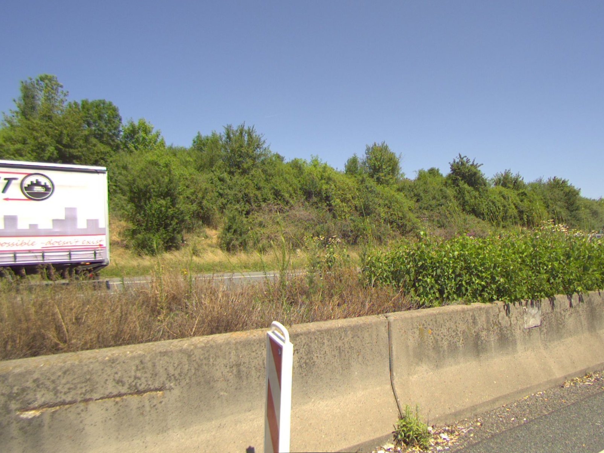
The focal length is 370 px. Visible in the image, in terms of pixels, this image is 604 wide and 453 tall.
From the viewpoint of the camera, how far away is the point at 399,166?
129 feet

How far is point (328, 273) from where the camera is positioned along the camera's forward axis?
406 cm

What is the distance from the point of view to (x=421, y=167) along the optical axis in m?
41.1

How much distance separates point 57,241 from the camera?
38.1 feet

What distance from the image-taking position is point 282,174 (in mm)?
30768

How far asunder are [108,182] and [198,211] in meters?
14.2

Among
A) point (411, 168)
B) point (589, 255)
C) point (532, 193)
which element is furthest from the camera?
point (532, 193)

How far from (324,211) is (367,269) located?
83.2 feet

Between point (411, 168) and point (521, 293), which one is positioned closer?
point (521, 293)

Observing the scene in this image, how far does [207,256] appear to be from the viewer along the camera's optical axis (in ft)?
67.3

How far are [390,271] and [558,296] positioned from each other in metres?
1.86

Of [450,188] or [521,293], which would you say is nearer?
[521,293]

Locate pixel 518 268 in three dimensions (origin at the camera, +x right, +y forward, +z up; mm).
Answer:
(2277, 3778, -420)

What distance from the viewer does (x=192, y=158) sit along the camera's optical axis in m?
29.3

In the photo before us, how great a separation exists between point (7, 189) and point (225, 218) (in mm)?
14845

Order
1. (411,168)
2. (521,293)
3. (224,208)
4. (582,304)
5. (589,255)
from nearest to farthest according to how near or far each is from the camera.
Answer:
(521,293), (582,304), (589,255), (224,208), (411,168)

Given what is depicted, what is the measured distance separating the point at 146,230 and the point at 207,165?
16672 millimetres

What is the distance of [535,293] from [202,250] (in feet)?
72.7

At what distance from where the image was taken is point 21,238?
11.2 m

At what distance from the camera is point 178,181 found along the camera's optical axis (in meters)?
25.2

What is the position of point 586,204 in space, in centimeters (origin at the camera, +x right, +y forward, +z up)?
(4192, 5264, 316)

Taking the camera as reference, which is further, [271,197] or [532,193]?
[532,193]

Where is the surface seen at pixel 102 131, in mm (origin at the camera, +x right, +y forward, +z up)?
(-16414, 31708, 7501)
